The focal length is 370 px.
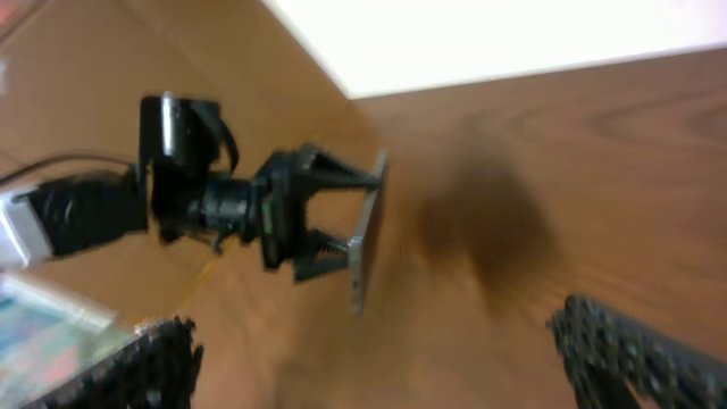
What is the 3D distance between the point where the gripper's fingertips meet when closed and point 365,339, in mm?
372

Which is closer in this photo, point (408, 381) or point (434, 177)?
point (408, 381)

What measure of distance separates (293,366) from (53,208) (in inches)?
13.40

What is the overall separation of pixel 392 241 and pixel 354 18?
47.3 cm

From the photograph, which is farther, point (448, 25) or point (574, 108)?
point (448, 25)

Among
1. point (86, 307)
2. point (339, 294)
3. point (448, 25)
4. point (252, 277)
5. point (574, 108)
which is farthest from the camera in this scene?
point (86, 307)

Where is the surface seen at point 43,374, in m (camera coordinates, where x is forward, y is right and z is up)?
(0.833, -0.721, -0.391)

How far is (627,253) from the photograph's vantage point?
0.311 metres

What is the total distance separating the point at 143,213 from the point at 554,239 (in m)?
0.378

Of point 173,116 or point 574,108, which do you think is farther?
point 574,108

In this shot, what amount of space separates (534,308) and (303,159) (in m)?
0.246

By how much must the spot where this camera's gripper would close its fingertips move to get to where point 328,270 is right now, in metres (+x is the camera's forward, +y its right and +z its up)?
(0.258, -0.030, -0.030)

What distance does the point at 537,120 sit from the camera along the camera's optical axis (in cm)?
48.3

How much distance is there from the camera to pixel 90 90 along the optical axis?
0.729 m

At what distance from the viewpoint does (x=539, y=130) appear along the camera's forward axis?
47.1 centimetres

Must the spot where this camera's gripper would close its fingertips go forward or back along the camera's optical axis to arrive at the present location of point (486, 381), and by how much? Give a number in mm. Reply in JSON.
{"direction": "forward", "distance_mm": 226}

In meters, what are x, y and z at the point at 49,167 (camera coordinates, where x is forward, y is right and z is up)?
(0.715, -0.609, 0.069)

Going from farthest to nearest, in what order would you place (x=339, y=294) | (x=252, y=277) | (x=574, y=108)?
(x=252, y=277), (x=339, y=294), (x=574, y=108)

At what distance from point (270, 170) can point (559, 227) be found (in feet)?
0.933

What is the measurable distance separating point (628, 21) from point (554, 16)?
8.2cm

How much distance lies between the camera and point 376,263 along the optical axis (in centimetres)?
51.5

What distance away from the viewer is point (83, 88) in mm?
724

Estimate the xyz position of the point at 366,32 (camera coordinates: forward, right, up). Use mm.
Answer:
(747, 13, 347)

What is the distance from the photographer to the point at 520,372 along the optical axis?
0.308 meters

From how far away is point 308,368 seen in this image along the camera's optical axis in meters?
0.474

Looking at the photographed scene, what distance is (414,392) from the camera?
35.9 centimetres

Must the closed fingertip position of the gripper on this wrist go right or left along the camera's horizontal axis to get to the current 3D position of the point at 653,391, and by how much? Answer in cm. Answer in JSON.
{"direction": "right", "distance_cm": 5.0}
